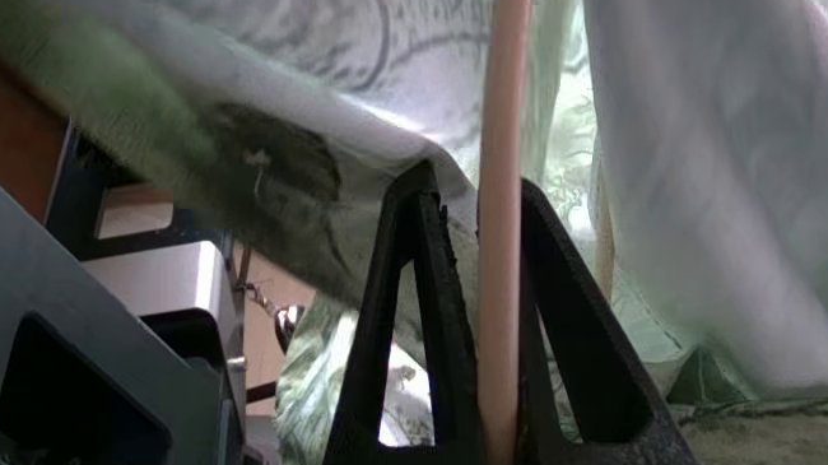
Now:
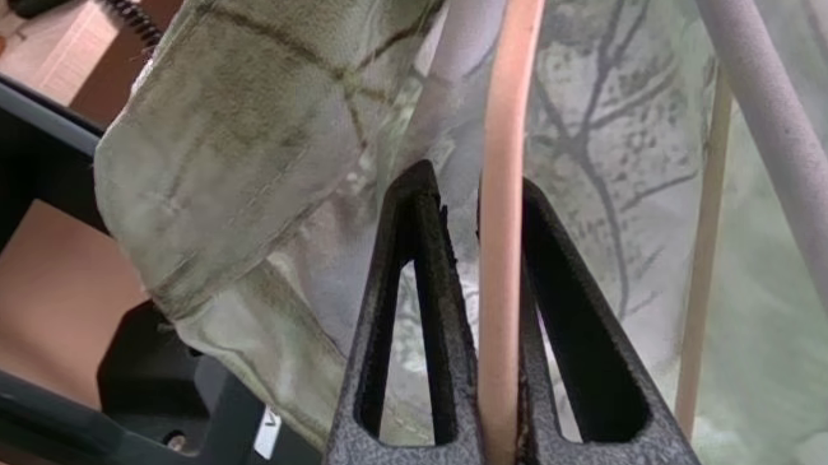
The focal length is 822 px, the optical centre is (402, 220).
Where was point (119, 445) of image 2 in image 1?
out of view
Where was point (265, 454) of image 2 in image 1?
out of view
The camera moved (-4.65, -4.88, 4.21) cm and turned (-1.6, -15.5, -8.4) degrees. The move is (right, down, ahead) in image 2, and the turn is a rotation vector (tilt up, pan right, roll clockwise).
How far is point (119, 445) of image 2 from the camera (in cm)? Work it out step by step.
In image 1: out of view, so can't triangulate
Depth by eye: about 22.7 cm
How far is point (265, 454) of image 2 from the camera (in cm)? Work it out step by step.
In image 1: out of view, so can't triangulate
Depth by eye: about 25.7 cm
